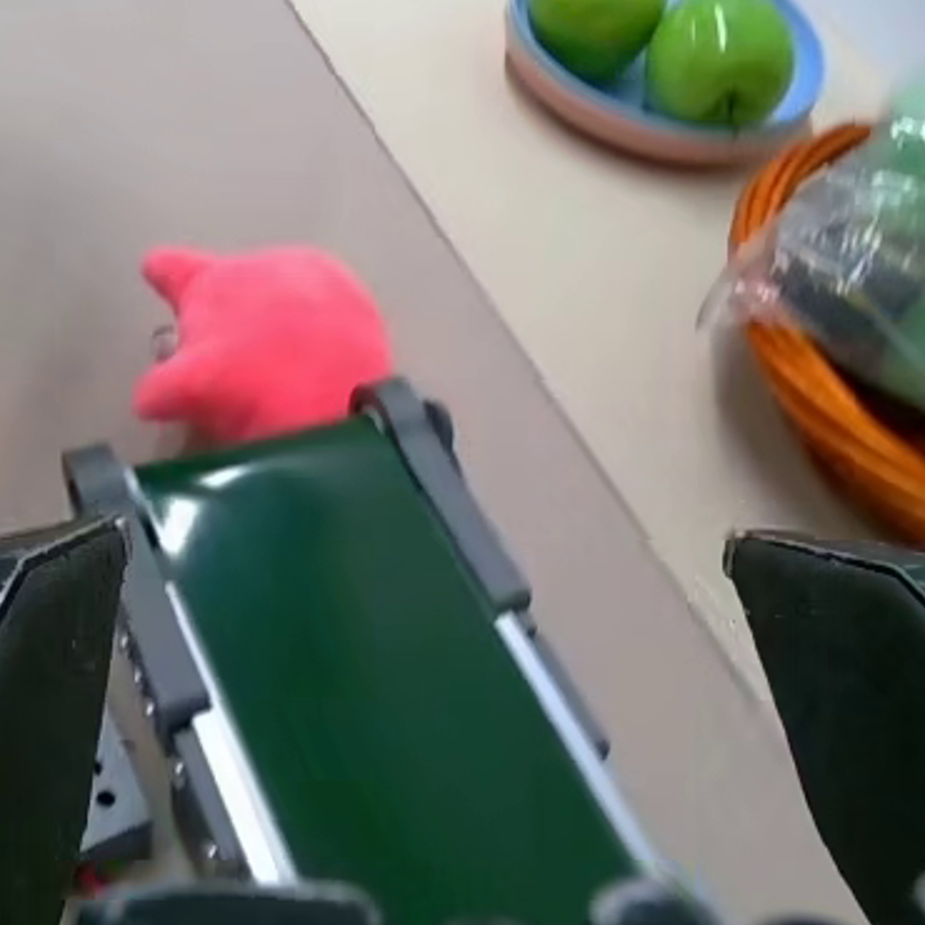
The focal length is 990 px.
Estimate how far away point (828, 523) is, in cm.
40.2
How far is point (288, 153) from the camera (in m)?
0.487
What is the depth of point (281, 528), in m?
0.286
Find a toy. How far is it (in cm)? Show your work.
Pixel: (278, 326)
Edge pixels: (179, 346), (389, 342)
Size in the image = √((389 - 179)² + (346 - 342)²) = 210 px
Actual size ≈ 8.1 cm
Distance from the camera = focal length × actual size / size in the image = 990 × 8.1 / 210 = 38.2 cm
